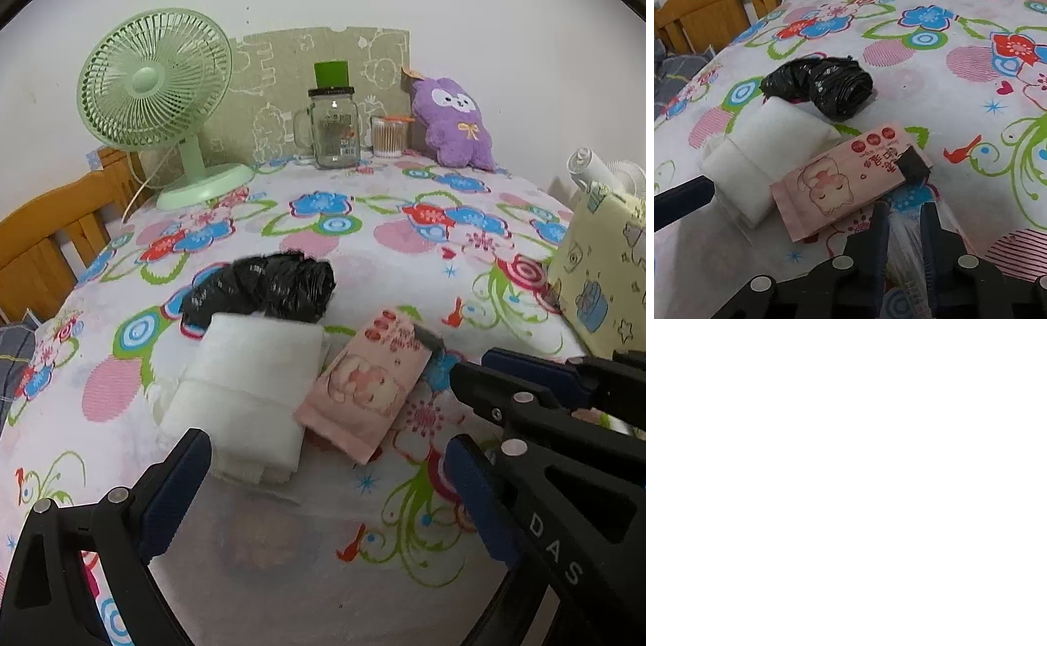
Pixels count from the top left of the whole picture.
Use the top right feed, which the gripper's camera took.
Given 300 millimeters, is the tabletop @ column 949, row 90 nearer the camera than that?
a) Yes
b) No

a

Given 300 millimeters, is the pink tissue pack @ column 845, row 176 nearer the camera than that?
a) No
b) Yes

b

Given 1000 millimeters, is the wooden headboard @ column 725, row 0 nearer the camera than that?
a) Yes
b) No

a

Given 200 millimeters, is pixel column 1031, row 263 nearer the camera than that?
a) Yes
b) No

a

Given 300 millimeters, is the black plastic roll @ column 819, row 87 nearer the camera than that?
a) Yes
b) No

a

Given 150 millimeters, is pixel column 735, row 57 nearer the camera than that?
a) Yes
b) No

b

